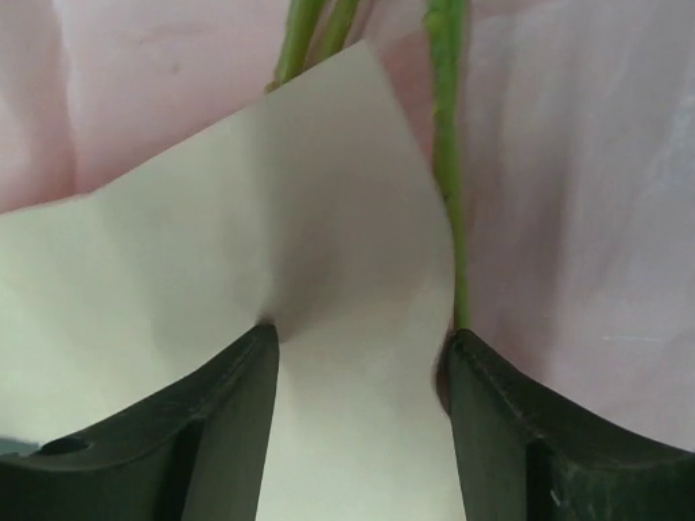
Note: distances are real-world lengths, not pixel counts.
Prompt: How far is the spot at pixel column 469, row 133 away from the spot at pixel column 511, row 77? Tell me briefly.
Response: Looks like 0.7 in.

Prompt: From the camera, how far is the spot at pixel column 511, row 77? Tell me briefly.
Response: 5.5 in from the camera.

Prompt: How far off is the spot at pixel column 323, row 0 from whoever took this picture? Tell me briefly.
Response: Maybe 5.9 in.

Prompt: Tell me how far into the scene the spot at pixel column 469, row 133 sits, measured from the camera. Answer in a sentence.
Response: The spot at pixel column 469, row 133 sits about 5.8 in away.

